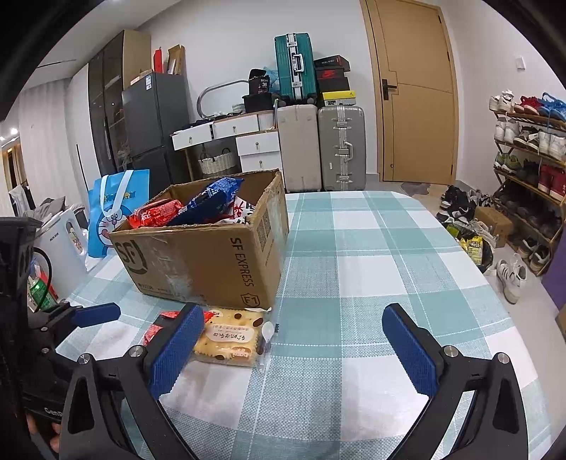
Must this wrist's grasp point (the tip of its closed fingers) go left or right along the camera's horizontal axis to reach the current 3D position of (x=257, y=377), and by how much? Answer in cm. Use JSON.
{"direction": "left", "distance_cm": 3.5}

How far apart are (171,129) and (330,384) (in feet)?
8.490

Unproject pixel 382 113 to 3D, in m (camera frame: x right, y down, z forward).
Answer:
(0.957, -1.417, 1.890)

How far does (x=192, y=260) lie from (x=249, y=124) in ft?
6.205

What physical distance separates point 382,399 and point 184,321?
0.170 meters

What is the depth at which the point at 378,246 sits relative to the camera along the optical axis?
343mm

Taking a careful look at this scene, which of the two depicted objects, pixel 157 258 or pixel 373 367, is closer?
pixel 373 367

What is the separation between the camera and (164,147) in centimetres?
183.8

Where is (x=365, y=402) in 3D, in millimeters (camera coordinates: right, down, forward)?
(62, 135, 143)

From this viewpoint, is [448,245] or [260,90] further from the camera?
[260,90]

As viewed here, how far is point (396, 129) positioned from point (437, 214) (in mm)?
1143

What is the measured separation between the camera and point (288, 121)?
64.76 inches

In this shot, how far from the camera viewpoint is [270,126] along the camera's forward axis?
5.693 feet

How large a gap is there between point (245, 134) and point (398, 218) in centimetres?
178.8

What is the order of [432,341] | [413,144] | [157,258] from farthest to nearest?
[413,144] → [157,258] → [432,341]

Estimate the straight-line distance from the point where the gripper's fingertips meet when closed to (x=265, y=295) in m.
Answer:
0.106

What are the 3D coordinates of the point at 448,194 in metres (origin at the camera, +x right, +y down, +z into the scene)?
(1.456, -0.476, 1.617)

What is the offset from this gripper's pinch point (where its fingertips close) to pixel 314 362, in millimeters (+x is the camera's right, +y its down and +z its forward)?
(19, 76, 57)

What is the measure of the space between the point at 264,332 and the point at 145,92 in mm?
2665

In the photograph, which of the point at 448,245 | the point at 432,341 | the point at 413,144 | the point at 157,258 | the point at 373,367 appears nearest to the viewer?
the point at 432,341

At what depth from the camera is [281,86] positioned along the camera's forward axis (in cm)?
152.7

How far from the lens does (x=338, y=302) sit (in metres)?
0.251

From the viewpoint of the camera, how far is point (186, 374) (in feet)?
0.591

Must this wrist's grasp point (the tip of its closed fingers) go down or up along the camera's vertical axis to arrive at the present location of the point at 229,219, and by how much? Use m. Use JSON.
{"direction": "up", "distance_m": 0.063}

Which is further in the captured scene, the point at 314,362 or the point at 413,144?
the point at 413,144

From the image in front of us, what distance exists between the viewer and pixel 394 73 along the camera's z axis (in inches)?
63.02

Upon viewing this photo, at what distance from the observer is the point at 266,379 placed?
175 millimetres
